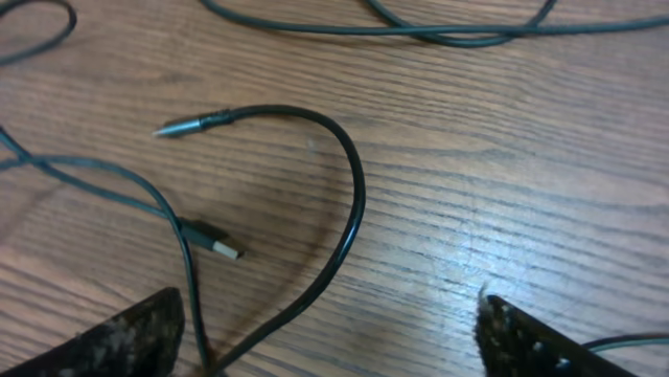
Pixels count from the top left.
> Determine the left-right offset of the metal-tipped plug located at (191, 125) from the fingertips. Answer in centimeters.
left: 8.0 cm
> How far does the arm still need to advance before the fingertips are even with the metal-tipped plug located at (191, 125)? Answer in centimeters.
~11.6 cm
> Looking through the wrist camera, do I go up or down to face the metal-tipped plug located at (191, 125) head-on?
up
